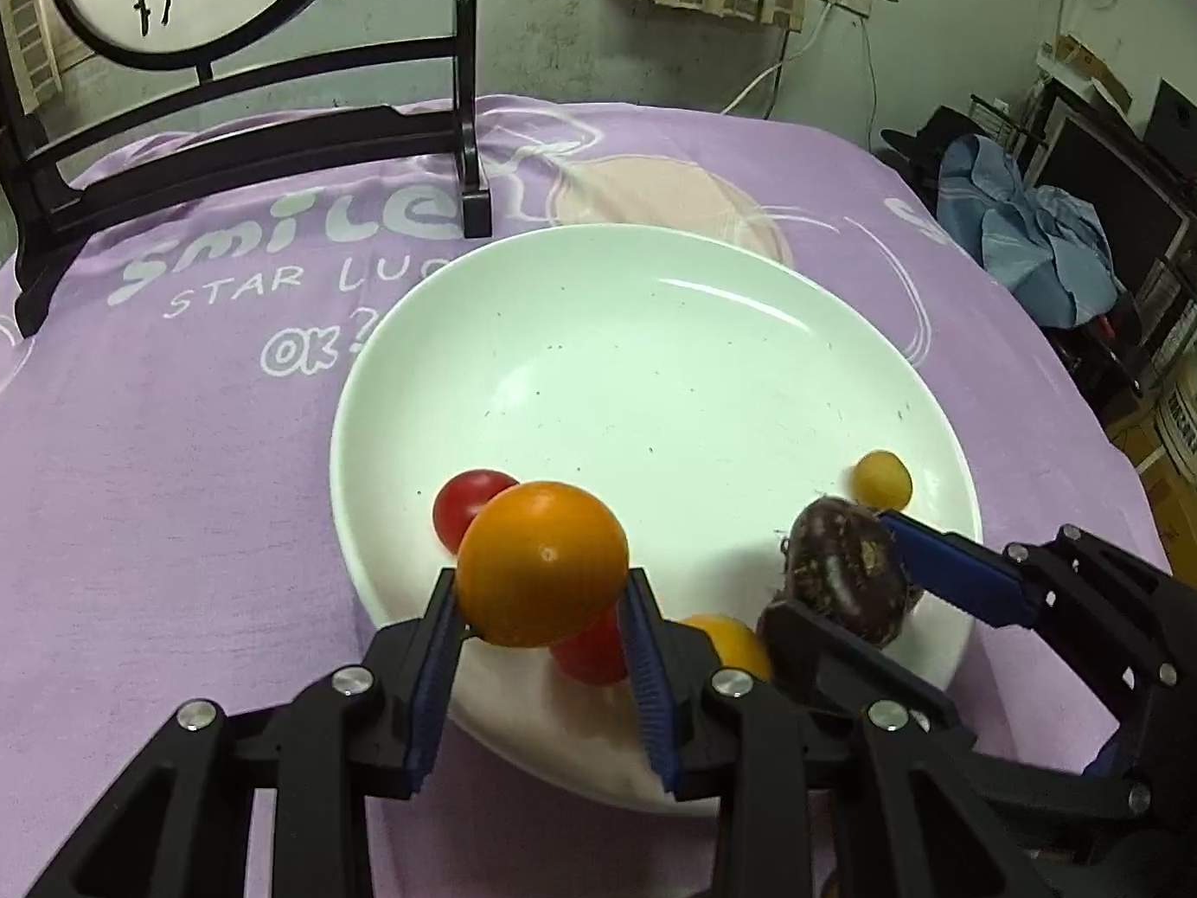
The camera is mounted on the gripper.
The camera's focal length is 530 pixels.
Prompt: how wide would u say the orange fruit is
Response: 0.036 m.

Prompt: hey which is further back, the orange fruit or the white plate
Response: The white plate.

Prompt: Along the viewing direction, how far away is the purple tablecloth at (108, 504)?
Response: 0.173 m.

